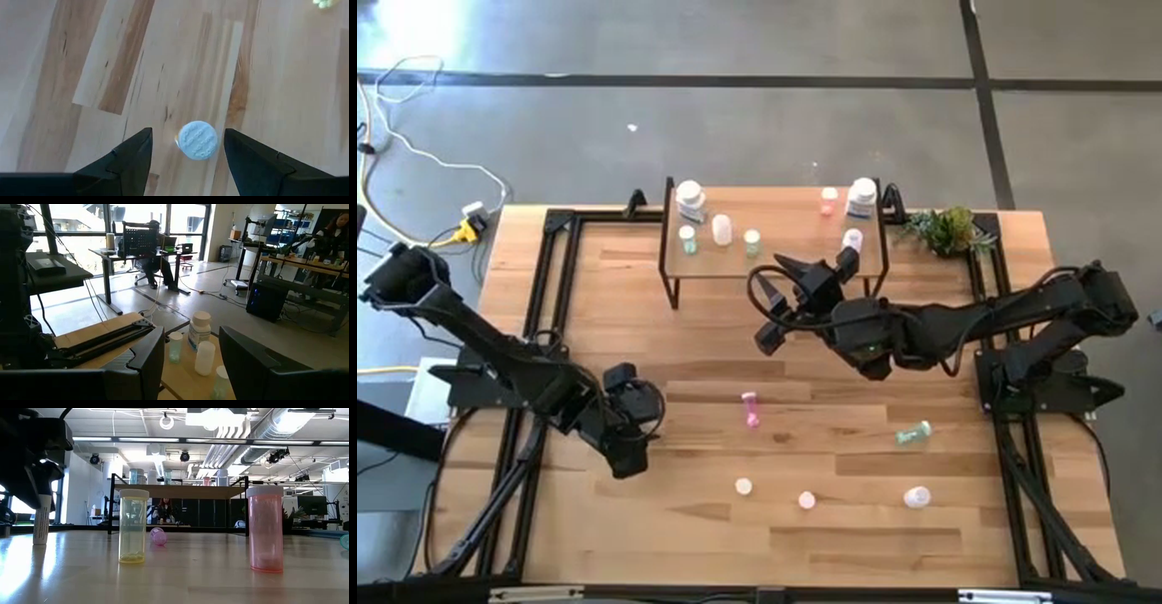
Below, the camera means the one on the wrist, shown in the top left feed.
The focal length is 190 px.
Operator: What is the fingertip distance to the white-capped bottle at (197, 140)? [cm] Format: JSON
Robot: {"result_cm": 2.4}
